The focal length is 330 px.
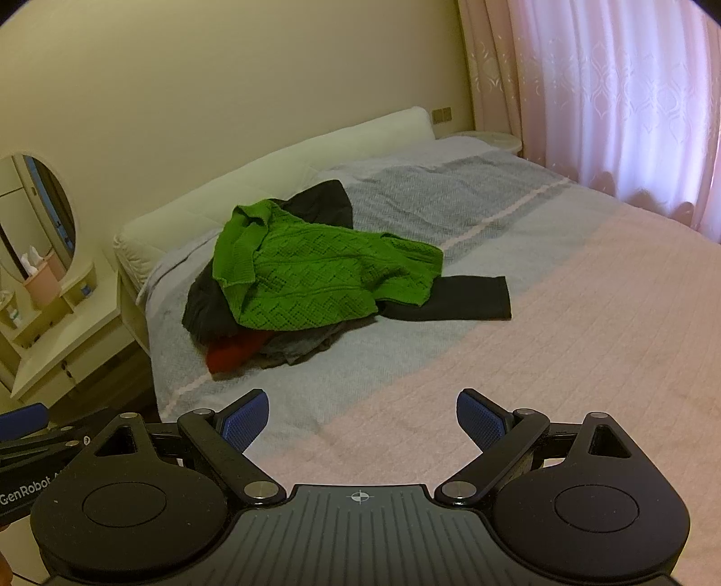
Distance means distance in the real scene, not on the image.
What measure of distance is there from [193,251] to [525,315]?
0.988 metres

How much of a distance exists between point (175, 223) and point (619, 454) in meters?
1.300

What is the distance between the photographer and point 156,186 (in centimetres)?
105.8

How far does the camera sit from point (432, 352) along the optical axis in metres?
0.594

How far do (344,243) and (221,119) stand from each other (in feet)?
2.848

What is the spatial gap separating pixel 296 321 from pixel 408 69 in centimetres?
153.1

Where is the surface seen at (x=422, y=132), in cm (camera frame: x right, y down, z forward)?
(32.1, -85.1, 141.1)

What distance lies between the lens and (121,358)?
139.9 centimetres

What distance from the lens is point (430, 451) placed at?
451 millimetres

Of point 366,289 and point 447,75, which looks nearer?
point 366,289

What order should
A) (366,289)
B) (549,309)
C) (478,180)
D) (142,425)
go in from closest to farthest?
(142,425) < (549,309) < (366,289) < (478,180)

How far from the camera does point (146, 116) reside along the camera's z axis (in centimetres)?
89.8

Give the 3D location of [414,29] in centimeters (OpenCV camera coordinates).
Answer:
(31.7, -149.8, 128.0)

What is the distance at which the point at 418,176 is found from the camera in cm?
96.4

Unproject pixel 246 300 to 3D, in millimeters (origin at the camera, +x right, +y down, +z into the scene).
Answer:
(-210, -20, 626)

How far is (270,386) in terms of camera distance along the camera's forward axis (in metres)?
0.610

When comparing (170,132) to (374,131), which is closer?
(170,132)

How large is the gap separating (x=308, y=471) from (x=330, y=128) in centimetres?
138.4

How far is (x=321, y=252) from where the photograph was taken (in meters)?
0.693

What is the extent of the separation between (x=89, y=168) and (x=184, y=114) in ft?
1.365

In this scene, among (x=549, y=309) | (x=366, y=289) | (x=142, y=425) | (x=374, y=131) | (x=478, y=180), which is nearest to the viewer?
(x=142, y=425)

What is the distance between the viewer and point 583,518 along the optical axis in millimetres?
41

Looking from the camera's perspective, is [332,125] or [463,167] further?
[332,125]
